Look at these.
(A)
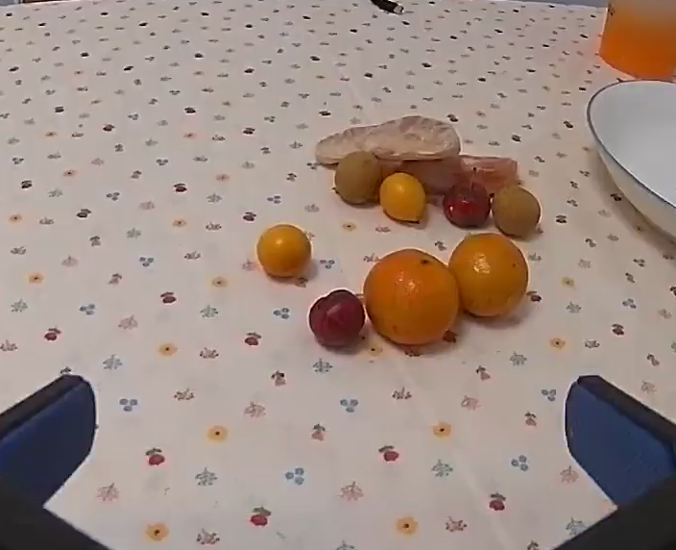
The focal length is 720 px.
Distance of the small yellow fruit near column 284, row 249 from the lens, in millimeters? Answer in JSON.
{"answer_mm": 334}
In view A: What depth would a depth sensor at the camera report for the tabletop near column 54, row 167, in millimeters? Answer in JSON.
{"answer_mm": 392}
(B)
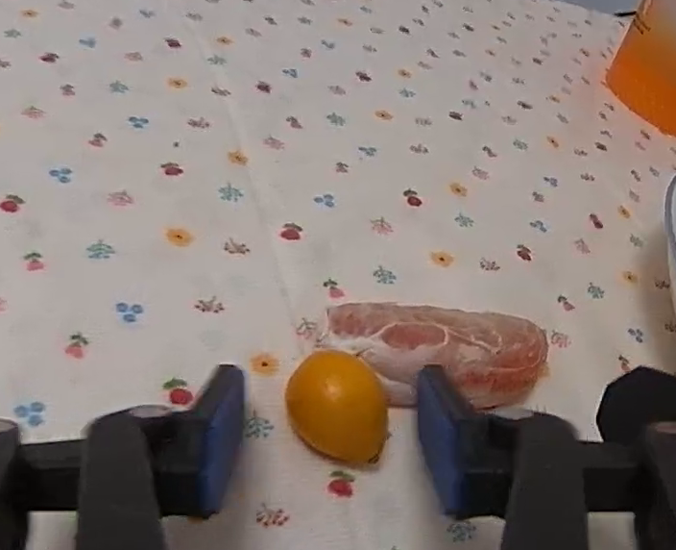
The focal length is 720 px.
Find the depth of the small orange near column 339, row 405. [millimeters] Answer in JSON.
{"answer_mm": 166}
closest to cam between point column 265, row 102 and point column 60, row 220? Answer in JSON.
{"answer": "point column 60, row 220"}
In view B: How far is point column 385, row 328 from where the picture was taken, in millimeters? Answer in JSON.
{"answer_mm": 188}
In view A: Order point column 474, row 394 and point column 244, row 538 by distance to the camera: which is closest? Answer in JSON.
{"answer": "point column 244, row 538"}
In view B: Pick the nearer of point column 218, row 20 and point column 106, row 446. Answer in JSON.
{"answer": "point column 106, row 446"}
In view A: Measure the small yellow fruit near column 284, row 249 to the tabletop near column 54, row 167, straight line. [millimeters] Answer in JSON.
{"answer_mm": 160}
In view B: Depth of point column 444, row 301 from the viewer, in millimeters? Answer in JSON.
{"answer_mm": 230}
